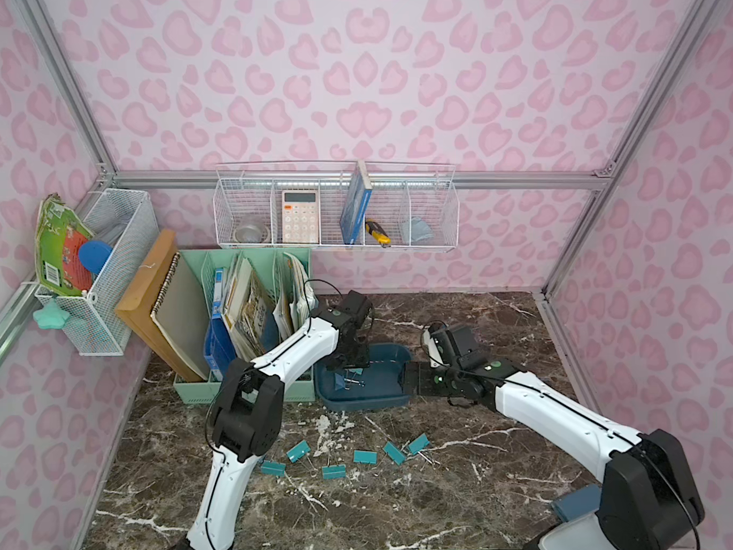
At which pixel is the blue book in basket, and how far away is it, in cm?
(354, 214), 90.6 cm
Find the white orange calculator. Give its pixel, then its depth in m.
(301, 223), 0.958 m
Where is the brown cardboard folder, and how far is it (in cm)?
(136, 308), 75.0 cm
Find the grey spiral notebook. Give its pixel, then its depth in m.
(182, 297), 0.874 m
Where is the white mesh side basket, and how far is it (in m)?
(99, 323), 0.746 m
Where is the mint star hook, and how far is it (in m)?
(49, 316), 0.637 m
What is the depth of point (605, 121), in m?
0.889
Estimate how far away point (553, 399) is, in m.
0.545
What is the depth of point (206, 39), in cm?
77.4
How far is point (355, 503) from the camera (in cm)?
83.8
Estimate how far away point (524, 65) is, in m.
0.814
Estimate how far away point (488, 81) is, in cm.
83.5
